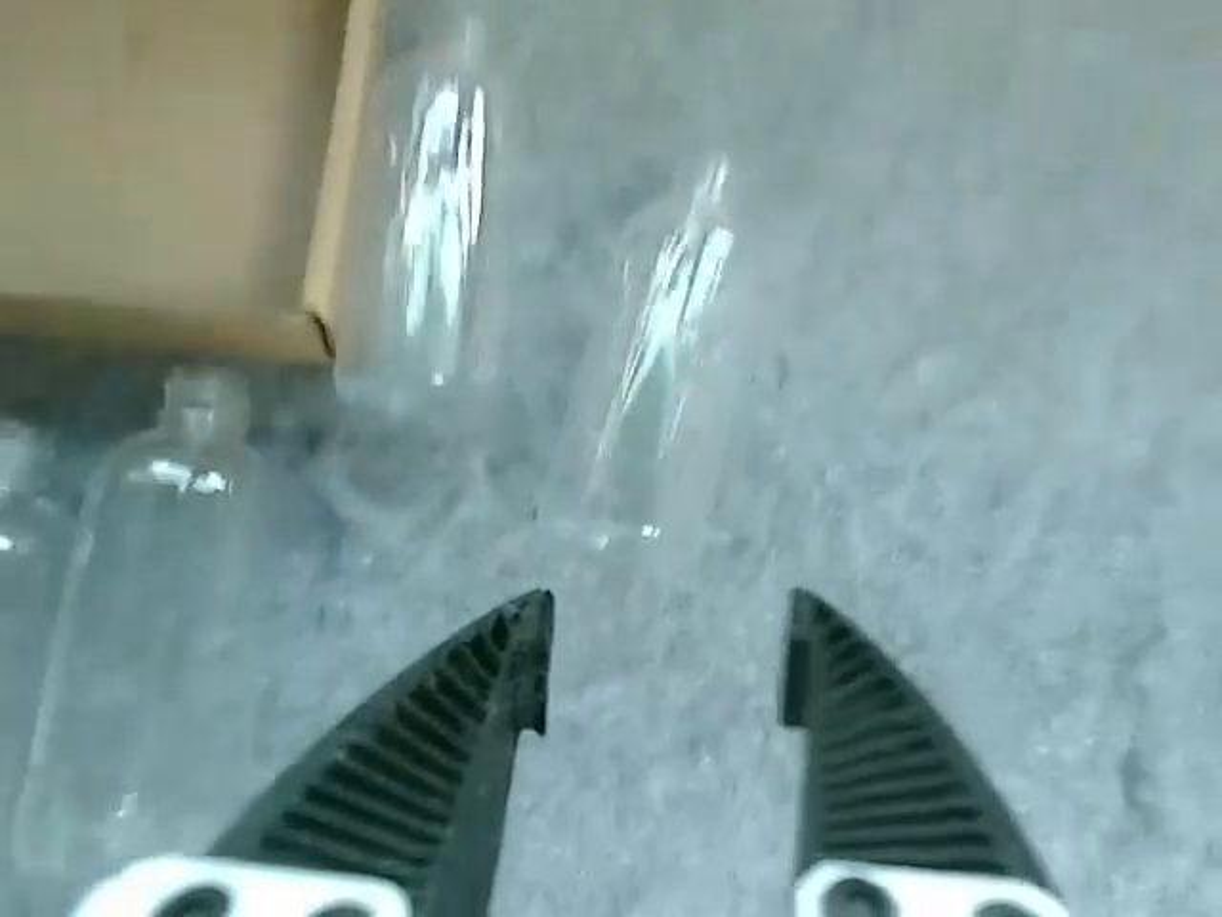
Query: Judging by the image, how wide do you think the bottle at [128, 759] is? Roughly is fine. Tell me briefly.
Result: Something like 4 cm.
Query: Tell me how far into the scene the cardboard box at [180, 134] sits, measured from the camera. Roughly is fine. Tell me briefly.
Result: Looks like 24 cm.
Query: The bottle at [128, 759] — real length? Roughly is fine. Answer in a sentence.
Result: I'd put the bottle at [128, 759] at 12 cm.
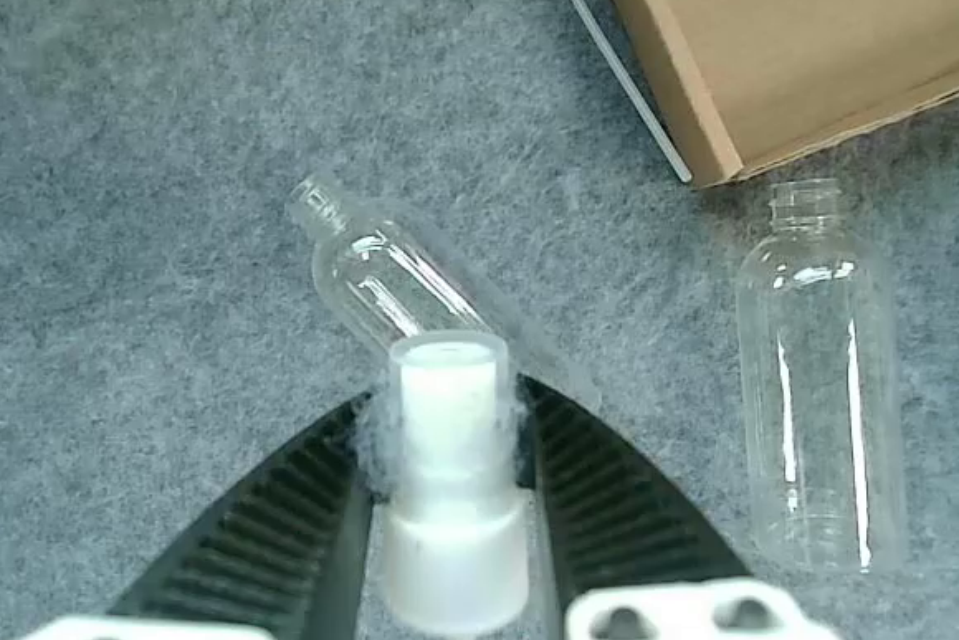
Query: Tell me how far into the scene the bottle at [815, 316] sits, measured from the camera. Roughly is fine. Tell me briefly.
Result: Looks like 24 cm.
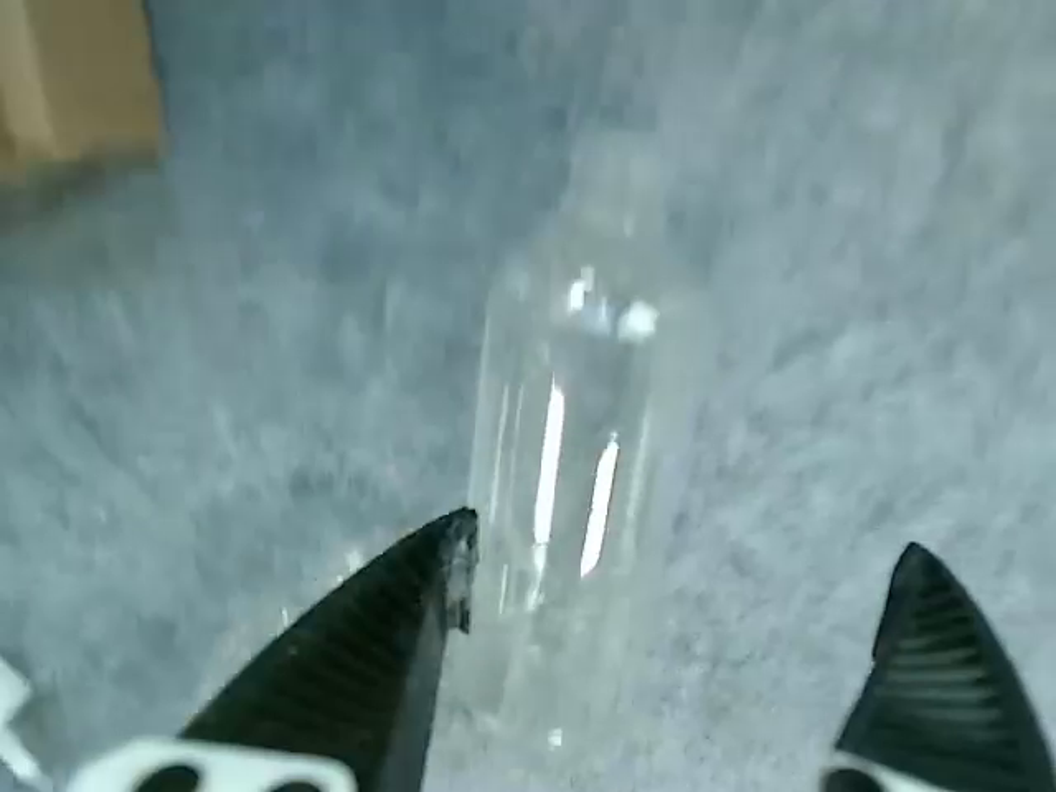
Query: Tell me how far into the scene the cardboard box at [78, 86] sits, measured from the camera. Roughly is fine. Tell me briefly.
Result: Looks like 12 cm.
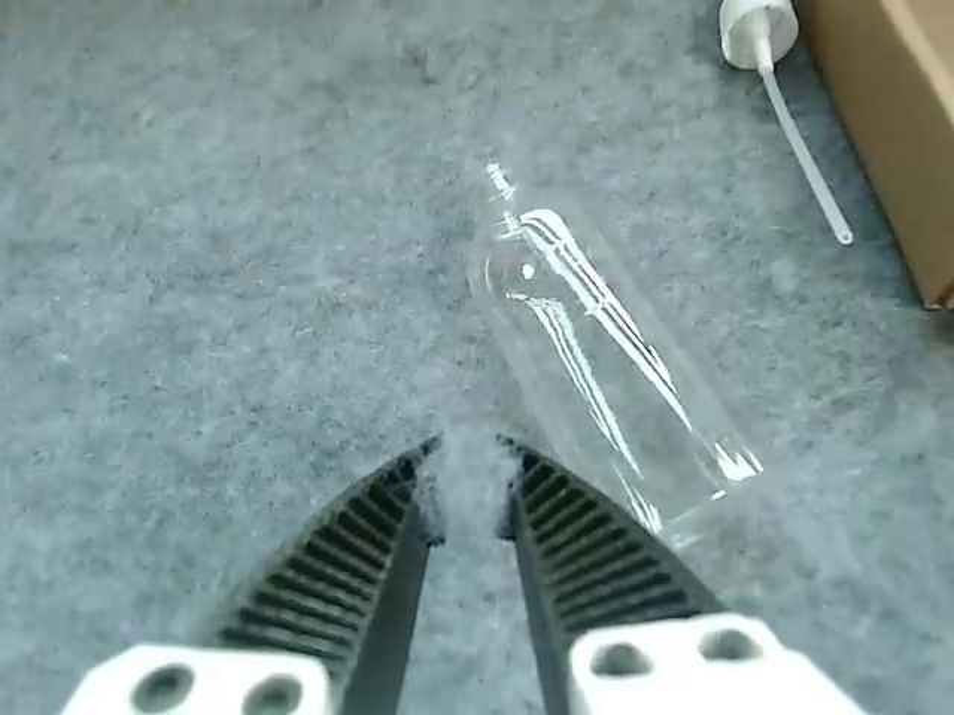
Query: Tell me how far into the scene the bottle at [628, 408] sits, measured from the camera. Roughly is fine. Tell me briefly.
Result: Looks like 19 cm.
